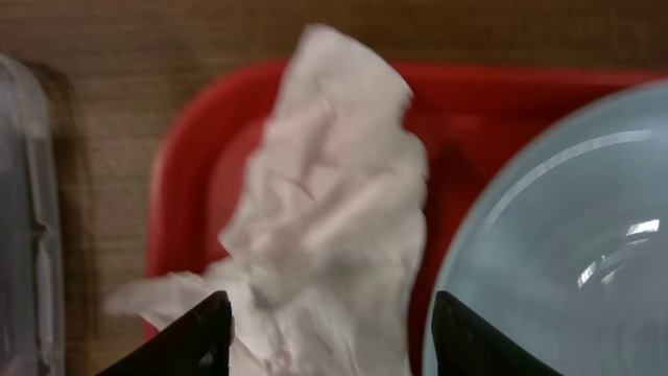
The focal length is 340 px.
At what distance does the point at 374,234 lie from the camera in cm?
11.5

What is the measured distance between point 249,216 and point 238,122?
0.04 m

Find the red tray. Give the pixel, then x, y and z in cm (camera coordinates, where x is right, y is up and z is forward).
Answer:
(188,137), at (-5.2, 1.8, 11.9)

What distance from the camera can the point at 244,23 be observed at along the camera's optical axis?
13.0 centimetres

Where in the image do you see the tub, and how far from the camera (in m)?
(26, 209), 0.124 m

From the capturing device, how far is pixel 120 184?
131 millimetres

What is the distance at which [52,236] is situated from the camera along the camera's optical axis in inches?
5.06

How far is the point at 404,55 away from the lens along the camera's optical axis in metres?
0.13

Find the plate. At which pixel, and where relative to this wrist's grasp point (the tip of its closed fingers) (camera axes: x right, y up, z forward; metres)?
(564,239), offset (0.086, 0.015, 0.029)

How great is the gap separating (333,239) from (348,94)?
0.05 meters

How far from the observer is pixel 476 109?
124mm

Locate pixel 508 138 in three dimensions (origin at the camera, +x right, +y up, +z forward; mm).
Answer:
(66, 19, 128)

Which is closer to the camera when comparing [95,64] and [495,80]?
[495,80]

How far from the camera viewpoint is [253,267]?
113 millimetres

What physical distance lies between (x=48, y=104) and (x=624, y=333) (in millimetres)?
237

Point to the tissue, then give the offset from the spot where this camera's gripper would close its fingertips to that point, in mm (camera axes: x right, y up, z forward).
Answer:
(324, 198), offset (-3, 30, 20)

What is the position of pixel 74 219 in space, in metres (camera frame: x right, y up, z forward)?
(-0.102, -0.012, 0.131)

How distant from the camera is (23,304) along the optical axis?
0.12 metres

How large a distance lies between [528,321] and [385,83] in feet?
0.34

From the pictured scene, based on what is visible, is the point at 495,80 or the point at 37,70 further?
the point at 37,70
